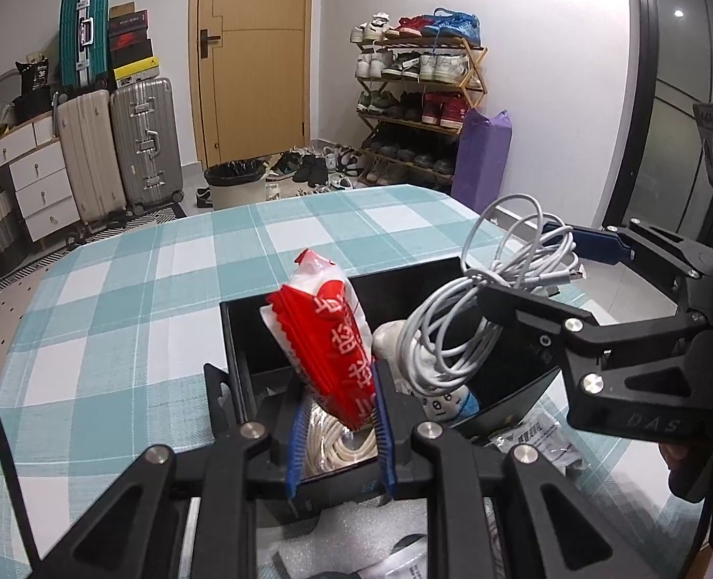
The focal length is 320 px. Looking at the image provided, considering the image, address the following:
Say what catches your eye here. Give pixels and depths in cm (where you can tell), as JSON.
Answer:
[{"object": "bin", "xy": [236, 187], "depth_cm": 105.7}, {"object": "cable", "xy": [452, 287]}, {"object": "teal checked cloth", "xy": [137, 316], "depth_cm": 26.3}, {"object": "shoe rack", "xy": [417, 99], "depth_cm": 136.9}, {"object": "white foam sheet", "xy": [345, 539], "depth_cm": 12.3}, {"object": "black box", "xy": [241, 352]}]

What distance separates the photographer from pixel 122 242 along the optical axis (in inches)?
14.70

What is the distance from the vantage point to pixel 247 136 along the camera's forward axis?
83.06 inches

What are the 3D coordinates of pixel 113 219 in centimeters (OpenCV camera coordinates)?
(-132.1, -38.5, 133.4)

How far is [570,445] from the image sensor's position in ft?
0.56

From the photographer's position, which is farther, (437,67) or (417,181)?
(417,181)

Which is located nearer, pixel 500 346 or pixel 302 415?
pixel 302 415

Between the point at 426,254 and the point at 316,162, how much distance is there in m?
1.62

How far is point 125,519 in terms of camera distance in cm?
4.1

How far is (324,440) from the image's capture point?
0.17 metres

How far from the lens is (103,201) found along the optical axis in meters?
1.27

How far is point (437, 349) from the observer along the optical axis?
140mm

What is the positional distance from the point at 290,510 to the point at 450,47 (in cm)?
157.4

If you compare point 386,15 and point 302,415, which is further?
point 386,15

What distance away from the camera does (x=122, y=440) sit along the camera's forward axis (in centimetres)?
16.3

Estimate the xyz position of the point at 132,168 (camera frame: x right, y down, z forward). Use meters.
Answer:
(-1.182, -0.645, 1.288)

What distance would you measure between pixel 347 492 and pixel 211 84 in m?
2.39

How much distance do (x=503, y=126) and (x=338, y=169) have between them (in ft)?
3.59
